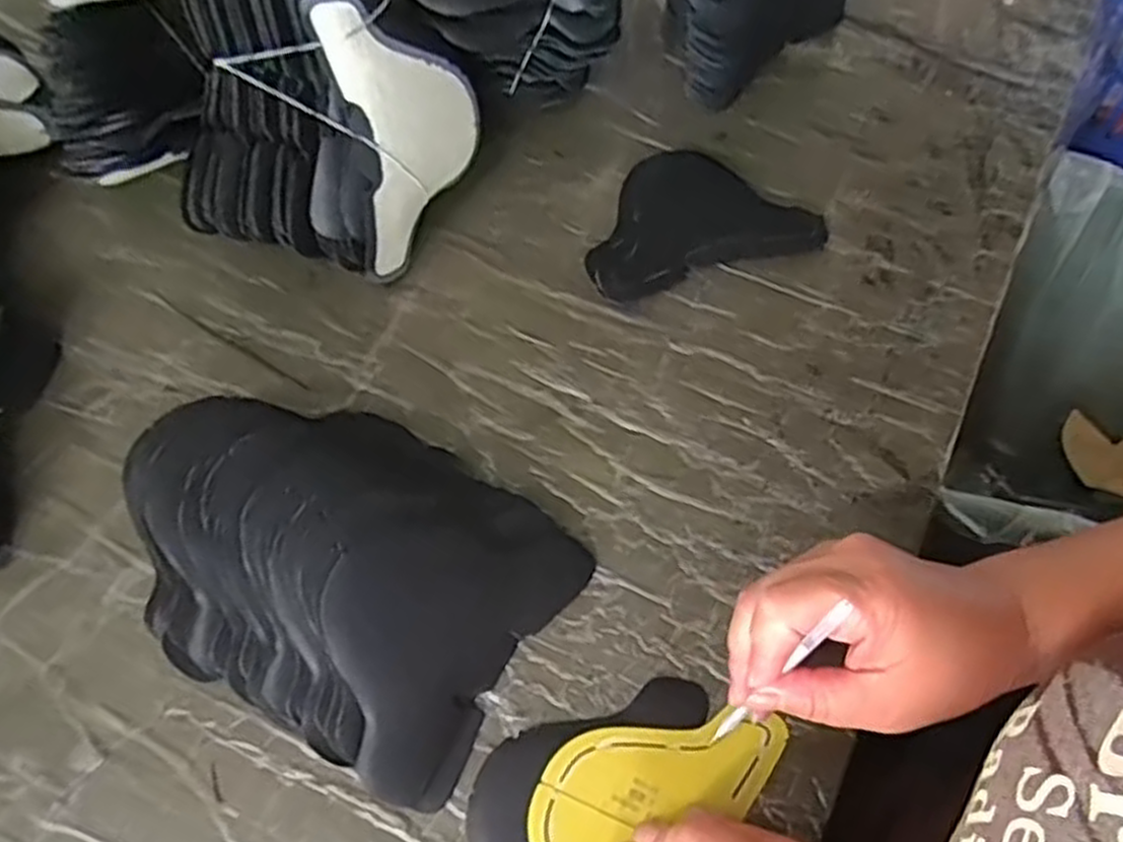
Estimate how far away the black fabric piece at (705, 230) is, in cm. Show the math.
Edge pixels: (592, 282), (824, 217)
True span ≈ 14.5 cm
Span in pixels = √((824 - 592)² + (282 - 217)²) = 241 px
Focal length ≈ 810 px
Distance = focal length × true span / span in pixels = 810 × 14.5 / 241 = 48.7 cm
